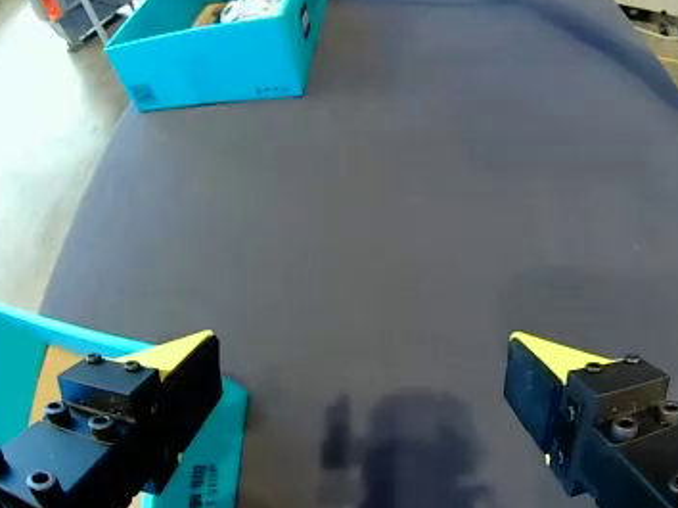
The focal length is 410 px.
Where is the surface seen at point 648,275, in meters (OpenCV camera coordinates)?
(0.341, 0.039, 0.357)

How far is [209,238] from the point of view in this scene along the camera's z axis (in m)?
0.466

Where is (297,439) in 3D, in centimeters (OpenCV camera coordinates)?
(-4.0, 17.4, 34.9)

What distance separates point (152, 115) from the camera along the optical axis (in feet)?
1.964

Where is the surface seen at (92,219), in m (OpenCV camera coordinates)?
(-0.358, -0.036, 0.510)

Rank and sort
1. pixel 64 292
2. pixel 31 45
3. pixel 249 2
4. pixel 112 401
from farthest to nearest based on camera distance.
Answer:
pixel 31 45 > pixel 249 2 > pixel 64 292 > pixel 112 401

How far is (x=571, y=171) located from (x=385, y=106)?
0.265 metres

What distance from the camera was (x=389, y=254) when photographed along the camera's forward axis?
0.425 meters

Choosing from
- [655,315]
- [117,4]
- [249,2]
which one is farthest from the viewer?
[117,4]

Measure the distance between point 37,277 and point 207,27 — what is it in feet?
5.506

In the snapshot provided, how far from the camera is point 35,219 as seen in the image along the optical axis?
1685 millimetres

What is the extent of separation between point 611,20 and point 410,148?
56.7 centimetres

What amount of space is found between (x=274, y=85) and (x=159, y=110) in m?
0.217

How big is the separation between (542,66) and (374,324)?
480 millimetres

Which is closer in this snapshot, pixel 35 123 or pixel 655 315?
pixel 655 315

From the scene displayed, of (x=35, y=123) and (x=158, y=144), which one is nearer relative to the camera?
(x=158, y=144)

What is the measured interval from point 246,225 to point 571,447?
1.425 feet

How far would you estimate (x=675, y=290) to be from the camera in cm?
34.1

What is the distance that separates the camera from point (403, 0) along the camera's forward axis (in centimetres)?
66.3

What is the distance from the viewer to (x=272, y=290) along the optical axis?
0.425 metres

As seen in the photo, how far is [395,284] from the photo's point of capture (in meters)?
0.407

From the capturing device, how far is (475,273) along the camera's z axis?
1.309 feet
